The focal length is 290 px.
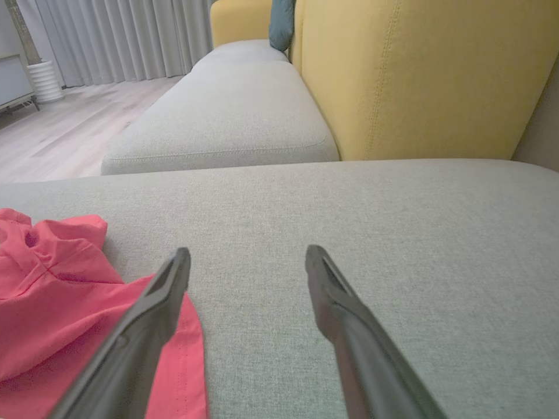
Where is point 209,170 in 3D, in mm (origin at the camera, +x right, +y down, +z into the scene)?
(-111, -62, 454)

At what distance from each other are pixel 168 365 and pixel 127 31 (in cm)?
407.3

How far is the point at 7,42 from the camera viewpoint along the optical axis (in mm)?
2519

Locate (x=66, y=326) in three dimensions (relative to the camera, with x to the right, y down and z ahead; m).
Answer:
(-0.147, 0.081, 0.174)

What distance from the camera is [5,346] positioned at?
0.158 meters

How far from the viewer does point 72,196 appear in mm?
391

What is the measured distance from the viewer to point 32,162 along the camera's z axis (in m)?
1.495

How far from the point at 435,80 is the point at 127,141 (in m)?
0.635

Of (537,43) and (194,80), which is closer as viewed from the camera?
(537,43)

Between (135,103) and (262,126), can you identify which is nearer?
(262,126)

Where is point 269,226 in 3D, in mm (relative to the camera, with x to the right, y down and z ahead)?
(-11, 19, 310)

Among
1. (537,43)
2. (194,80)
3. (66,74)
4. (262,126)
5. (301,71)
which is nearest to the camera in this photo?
(537,43)

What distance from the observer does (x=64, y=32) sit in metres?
3.153

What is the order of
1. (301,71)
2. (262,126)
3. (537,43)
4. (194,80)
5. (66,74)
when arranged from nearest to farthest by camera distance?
1. (537,43)
2. (262,126)
3. (194,80)
4. (301,71)
5. (66,74)

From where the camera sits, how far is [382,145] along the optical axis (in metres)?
0.583

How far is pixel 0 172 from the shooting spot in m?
1.392

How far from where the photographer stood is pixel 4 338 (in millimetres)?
158

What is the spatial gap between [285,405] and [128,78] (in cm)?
418.9

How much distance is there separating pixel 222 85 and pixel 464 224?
910mm

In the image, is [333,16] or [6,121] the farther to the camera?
[6,121]

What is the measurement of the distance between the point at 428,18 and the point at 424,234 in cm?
36.0

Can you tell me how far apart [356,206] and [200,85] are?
92.0 cm

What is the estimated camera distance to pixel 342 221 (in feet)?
1.044
